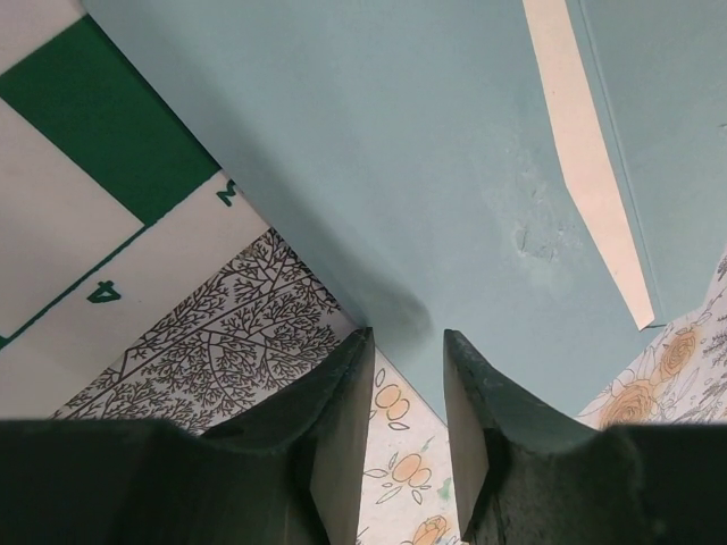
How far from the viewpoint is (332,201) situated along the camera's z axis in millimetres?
130

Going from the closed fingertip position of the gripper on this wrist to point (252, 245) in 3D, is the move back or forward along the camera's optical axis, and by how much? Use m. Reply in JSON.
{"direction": "back", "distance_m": 0.021}

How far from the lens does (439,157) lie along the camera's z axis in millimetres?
137

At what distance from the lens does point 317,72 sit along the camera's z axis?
116 mm

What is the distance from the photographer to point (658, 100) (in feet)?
0.536

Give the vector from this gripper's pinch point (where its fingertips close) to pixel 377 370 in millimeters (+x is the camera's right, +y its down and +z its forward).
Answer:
(-7, 12, 11)

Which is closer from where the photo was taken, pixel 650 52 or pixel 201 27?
pixel 201 27

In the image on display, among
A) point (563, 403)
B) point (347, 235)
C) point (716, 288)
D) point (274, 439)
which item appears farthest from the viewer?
point (716, 288)

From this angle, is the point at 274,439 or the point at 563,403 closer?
the point at 274,439

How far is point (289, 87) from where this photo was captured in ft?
0.379

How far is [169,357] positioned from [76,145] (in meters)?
0.055

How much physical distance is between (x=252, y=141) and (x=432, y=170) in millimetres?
50

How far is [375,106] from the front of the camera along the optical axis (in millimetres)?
125

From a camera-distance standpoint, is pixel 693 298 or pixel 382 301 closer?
pixel 382 301

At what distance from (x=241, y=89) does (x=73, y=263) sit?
53 mm

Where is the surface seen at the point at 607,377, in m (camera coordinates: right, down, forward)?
(0.112, 0.048, 0.214)

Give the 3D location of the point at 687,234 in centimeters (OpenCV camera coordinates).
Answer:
(14.2, -1.7, 20.0)

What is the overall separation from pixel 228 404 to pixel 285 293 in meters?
0.037

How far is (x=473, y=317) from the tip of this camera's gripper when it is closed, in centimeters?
3.1

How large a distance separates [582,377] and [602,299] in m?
0.038

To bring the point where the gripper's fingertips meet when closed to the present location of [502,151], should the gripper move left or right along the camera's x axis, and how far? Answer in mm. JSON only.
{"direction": "right", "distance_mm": 30}

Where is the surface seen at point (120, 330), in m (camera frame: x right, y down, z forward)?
(-0.058, 0.014, 0.122)

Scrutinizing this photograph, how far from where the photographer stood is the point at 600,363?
0.681 ft

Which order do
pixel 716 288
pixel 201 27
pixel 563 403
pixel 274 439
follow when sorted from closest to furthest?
1. pixel 274 439
2. pixel 201 27
3. pixel 563 403
4. pixel 716 288

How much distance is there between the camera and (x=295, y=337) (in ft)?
0.468

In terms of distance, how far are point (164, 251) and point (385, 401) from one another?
0.086 m

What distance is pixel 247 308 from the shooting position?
0.438 feet
